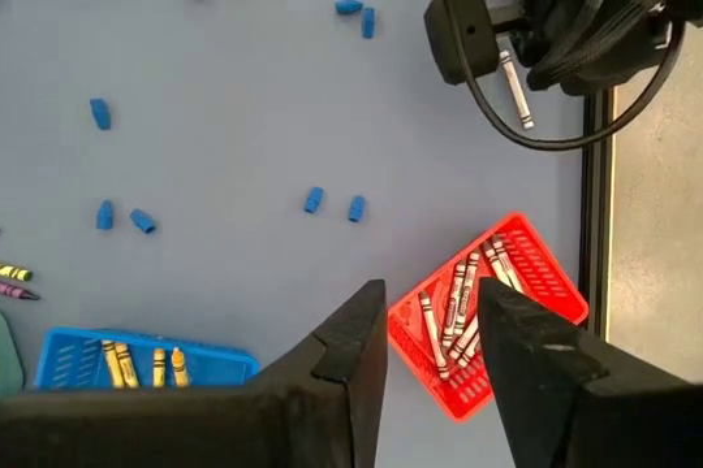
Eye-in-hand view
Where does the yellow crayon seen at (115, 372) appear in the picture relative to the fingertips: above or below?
below
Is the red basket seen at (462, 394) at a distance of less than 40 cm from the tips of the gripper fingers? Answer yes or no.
yes
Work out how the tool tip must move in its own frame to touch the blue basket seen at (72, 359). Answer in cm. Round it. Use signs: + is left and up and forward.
[26, -15, 18]
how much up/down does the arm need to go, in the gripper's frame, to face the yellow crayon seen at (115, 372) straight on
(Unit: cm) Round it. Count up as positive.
-18
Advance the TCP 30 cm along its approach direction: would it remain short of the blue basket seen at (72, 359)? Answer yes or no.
no
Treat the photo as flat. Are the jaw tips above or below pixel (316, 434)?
above
